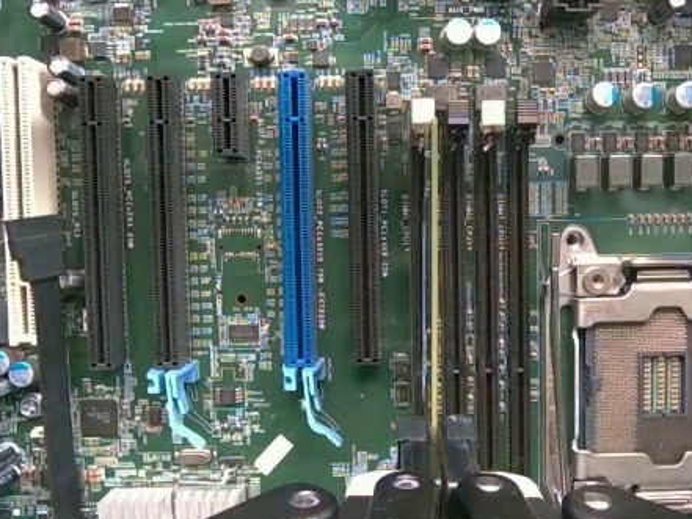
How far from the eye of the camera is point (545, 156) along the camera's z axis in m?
0.194

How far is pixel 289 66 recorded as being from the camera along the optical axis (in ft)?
0.649

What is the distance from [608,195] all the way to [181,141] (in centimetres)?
13.8

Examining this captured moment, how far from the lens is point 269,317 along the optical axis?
0.203m

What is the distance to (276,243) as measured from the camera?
0.662ft

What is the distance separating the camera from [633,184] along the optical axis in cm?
19.0

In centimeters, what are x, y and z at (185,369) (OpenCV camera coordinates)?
(-5.0, 3.4, 19.8)

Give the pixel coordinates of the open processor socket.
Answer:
(664, 362)

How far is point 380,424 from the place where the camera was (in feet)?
0.665

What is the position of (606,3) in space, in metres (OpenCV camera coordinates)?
(0.084, -0.082, 0.190)

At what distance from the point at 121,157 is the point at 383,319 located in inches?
3.87

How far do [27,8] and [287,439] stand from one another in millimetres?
161

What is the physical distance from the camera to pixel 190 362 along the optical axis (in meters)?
0.203

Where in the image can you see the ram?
[437,286]

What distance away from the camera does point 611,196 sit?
0.635ft

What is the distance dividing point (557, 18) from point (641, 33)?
0.029 metres
